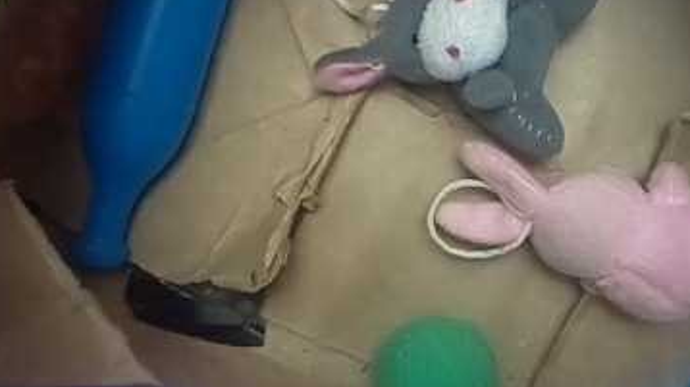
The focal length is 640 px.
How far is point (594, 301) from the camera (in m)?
0.22
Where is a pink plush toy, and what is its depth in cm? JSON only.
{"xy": [644, 239], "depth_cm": 18.7}
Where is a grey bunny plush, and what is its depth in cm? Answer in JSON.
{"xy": [473, 37], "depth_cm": 17.4}
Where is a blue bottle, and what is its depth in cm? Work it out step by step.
Position in the image: (155, 56)
Edge pixels: (86, 78), (195, 111)
Span in the image = √((195 − 86)² + (111 − 78)²) = 114 px
Actual span ≈ 3.4 cm
Distance = focal length × actual span ÷ span in the image = 640 × 3.4 ÷ 114 = 19.1 cm
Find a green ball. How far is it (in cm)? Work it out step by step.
Position in the image: (436, 378)
Edge pixels: (372, 381), (498, 381)
Span in the image = 498 − 372 = 126 px
Actual span ≈ 4.0 cm
Distance = focal length × actual span ÷ span in the image = 640 × 4.0 ÷ 126 = 20.3 cm
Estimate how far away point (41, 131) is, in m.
0.21
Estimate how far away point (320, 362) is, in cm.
22.2
